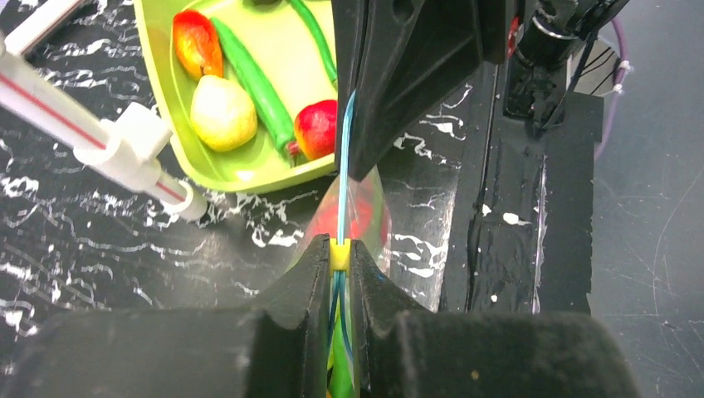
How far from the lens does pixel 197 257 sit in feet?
1.324

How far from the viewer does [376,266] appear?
10.8 centimetres

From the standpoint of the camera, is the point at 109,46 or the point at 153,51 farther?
the point at 109,46

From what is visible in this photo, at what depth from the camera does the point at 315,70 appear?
470mm

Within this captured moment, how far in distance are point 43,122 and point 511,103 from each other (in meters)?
0.454

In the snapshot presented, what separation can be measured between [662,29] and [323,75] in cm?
45.1

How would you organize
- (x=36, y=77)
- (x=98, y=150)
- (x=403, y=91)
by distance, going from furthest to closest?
(x=98, y=150) > (x=36, y=77) > (x=403, y=91)

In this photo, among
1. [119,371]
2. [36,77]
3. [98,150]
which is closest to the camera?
[119,371]

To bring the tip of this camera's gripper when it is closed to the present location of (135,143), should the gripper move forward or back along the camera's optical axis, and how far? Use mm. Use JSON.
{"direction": "forward", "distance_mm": 122}

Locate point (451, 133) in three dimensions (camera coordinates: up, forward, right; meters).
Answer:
(0.084, 0.437, 0.129)

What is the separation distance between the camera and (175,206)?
368 mm

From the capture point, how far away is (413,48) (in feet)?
0.468

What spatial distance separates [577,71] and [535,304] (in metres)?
0.280

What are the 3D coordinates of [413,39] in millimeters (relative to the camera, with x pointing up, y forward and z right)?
(64, 139, 27)

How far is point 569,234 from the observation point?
1.280ft

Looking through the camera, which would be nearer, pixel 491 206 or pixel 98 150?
pixel 98 150

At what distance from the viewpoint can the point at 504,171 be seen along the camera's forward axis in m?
0.420

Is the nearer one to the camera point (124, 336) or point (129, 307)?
point (124, 336)

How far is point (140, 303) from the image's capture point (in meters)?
0.390

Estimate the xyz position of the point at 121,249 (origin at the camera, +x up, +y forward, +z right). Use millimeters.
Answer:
(-54, 411, -259)

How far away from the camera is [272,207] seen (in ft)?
1.370

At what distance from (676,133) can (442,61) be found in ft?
1.461

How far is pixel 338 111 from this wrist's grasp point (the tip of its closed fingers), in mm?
58

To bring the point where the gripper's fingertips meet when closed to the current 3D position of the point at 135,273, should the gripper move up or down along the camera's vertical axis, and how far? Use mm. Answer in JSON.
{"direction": "down", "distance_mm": 62}

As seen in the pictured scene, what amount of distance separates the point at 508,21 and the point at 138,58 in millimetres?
519

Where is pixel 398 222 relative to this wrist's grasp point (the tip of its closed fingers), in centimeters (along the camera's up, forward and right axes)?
(-0.5, 25.6, 6.1)

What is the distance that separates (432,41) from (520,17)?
3.8 centimetres
